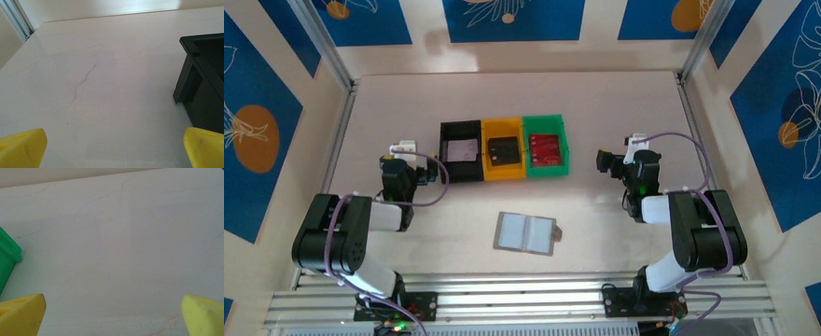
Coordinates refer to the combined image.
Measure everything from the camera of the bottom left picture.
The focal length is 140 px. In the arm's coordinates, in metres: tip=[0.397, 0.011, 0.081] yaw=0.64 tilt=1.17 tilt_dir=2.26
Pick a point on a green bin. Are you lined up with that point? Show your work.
Green bin: at (7, 262)
Spot straight below the gripper: (119, 324)
Gap right in the picture ~ -0.161 m
Gap up in the picture ~ 0.080 m
Picture right, in the arm's axes = (cos(yaw), sin(yaw)) = (cos(0.64), sin(0.64)) = (0.802, 0.597)
Picture up, in the arm's axes = (-sin(yaw), cos(yaw)) = (-0.597, 0.802)
Move = gap right * picture right + gap up * picture up = -0.161 * (0.802, 0.597) + 0.080 * (-0.597, 0.802) = (-0.177, -0.032) m
Target = tip + move = (0.397, 0.011) + (-0.177, -0.032) = (0.220, -0.021) m
Distance to move = sqrt((-0.177)**2 + (-0.032)**2) = 0.180 m
Lined up (within 0.02 m)? 0.180 >= 0.02, so no
